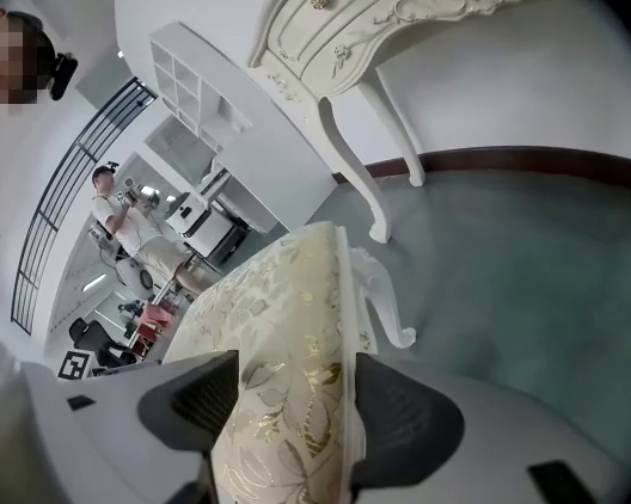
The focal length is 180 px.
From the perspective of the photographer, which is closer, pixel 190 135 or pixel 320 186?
pixel 320 186

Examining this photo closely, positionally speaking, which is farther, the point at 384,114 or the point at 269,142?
the point at 269,142

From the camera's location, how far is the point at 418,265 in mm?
567

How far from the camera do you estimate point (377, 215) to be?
64.5cm

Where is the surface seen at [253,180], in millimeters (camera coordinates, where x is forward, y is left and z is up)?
(1101, 393, 468)

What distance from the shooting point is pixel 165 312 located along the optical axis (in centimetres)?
277.1

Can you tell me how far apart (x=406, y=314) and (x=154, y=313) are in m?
4.142

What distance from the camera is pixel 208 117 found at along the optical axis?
1386 millimetres

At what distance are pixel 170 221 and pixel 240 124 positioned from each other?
151.2 cm

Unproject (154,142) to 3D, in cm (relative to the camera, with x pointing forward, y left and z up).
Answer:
(230.5, 284.5, 206.7)

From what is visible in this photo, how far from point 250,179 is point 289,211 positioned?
34.8 cm

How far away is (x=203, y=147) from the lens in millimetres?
2935

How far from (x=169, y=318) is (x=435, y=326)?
4.152 metres

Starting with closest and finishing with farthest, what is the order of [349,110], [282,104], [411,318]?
[411,318] < [349,110] < [282,104]

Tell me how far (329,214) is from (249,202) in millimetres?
882

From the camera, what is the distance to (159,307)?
2.709 metres

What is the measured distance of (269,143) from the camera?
1.119m

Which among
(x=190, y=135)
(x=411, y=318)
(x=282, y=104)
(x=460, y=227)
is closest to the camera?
(x=411, y=318)

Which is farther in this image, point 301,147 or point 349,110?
point 301,147

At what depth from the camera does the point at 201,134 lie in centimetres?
151.6

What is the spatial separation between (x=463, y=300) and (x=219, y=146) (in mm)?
2165

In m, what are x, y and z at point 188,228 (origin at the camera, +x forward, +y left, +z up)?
(2.042, 1.655, 0.330)

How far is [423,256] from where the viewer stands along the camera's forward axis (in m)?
0.576
